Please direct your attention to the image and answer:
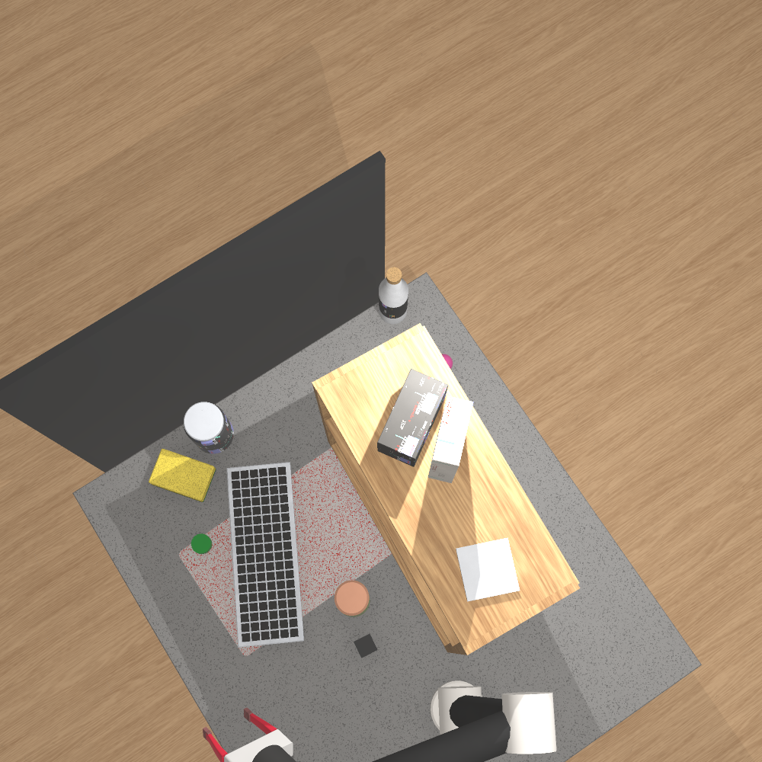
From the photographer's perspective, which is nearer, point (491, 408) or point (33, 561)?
point (491, 408)

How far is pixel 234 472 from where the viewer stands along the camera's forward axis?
7.184ft

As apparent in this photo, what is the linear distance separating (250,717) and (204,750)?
88.9cm

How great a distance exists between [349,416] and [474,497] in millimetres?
235

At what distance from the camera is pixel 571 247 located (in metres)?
3.08

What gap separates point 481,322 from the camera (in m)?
3.02

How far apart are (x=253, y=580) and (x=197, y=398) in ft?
2.50

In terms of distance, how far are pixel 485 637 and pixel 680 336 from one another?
162.8 centimetres

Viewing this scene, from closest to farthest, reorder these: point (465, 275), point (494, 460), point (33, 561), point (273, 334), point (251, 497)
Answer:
point (494, 460) → point (251, 497) → point (273, 334) → point (33, 561) → point (465, 275)

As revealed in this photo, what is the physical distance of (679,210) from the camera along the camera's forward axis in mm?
3102

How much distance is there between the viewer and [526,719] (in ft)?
5.43

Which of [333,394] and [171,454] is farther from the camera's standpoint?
[171,454]

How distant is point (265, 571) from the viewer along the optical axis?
7.039ft

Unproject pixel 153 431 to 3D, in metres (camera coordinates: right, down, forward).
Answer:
(-0.593, 0.132, 2.800)

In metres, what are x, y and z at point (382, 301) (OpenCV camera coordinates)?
(0.002, -0.160, 2.164)

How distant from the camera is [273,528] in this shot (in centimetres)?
216.2

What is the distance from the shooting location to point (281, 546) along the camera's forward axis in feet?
7.07
